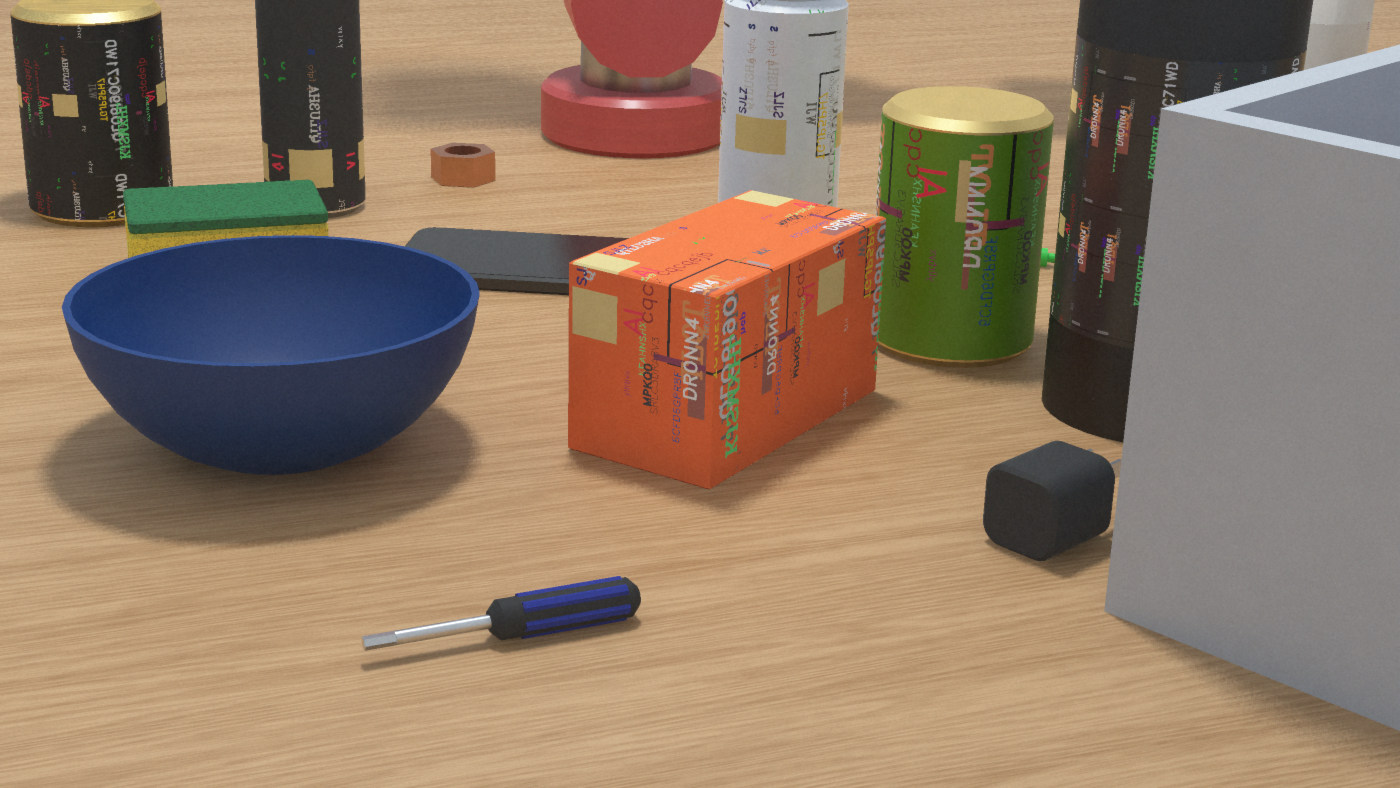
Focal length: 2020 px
**Question:** Measured from the camera, is the screwdriver at (533, 613) farther than the box at (723, 334)? (yes/no)
**Answer:** No.

**Question:** depth check: the charger at (1049, 499) vs the can at (90, 106), which is farther
**Answer:** can

**Question:** So how far away from us is the spot at pixel (308, 114) in this picture? (Unit: millimetres)
**Answer:** 1043

**Question:** The spot at pixel (1271, 86) and the spot at pixel (1127, 192): which of them is farther from the lens?
**Answer:** spot at pixel (1127, 192)

**Question:** what is distance between the can at (90, 106) and the screwdriver at (533, 613)
(Unit: millimetres)
**Answer:** 504

**Question:** How far off is the spot at pixel (1325, 126) from whoever took this picture? (Unit: millimetres)
**Answer:** 662

**Question:** How far does the spot at pixel (210, 408) lie from the point of view of this shot? (Unit: millimetres)
**Answer:** 705

